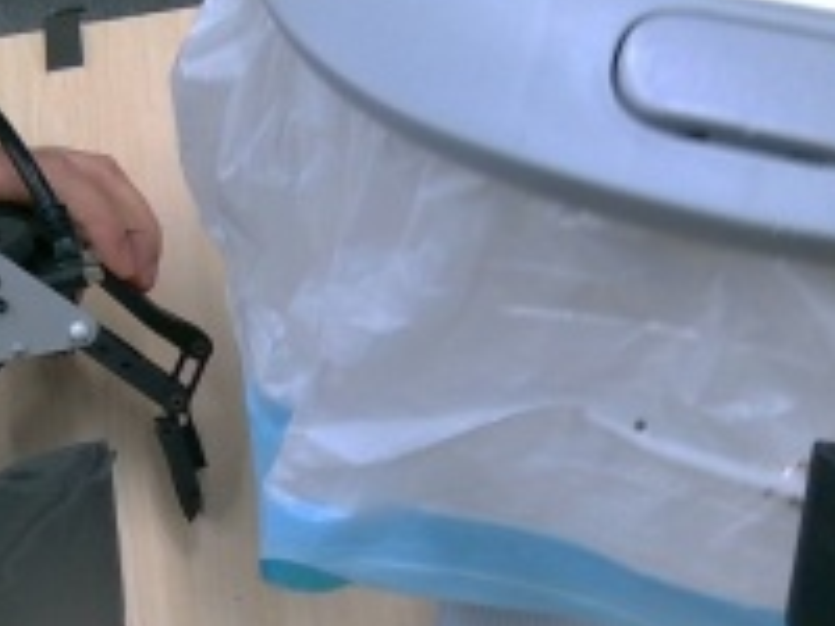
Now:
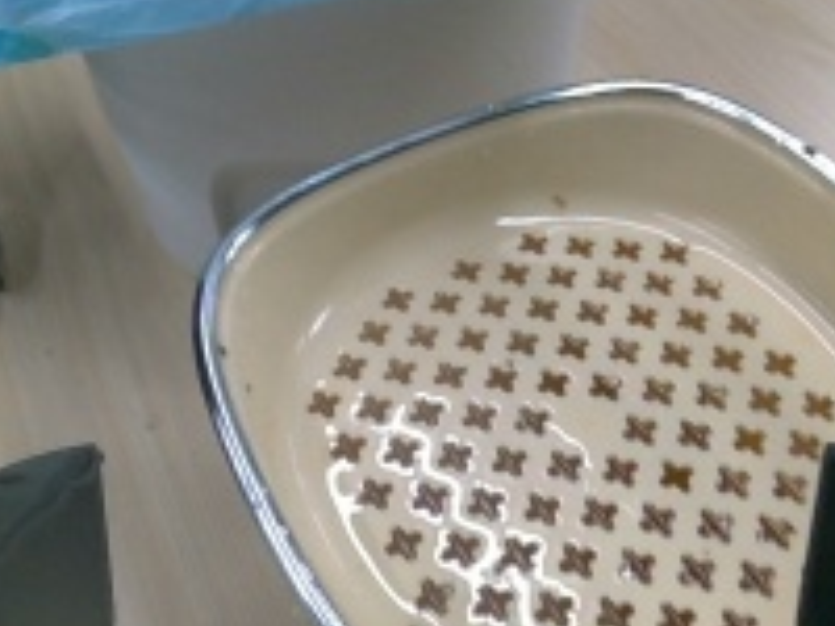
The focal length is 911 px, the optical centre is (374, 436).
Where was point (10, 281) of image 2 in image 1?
[210, 505]
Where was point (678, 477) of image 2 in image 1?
out of view
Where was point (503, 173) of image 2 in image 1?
out of view
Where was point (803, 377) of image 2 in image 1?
out of view
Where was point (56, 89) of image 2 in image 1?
hidden
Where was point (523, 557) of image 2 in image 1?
out of view
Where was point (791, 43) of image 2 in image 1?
out of view
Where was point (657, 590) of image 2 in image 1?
out of view
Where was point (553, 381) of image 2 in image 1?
out of view
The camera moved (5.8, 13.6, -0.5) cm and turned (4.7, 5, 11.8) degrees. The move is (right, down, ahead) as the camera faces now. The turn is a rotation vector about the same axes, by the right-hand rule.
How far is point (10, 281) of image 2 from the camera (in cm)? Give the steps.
Match in image 1: (210, 505)
Lens distortion: small
Without the rotation = (210, 505) rotated by (-4.7, -5, -11.8) degrees = (151, 624)
Parallax in y = 624 - 281 = 343 px
Pixels from centre = 624 - 436 = 188 px
Depth = (focal length · move down - pixels from centre · move ahead) / parallax = (911 · 13.6 - 188 · (-0.5)) / 343 = (12389.6 - (-94)) / 343 = 12483.6 / 343 = 36.4 cm
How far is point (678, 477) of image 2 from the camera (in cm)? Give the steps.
Match in image 1: out of view, so can't triangulate
Depth by eye ≈ 18.6 cm
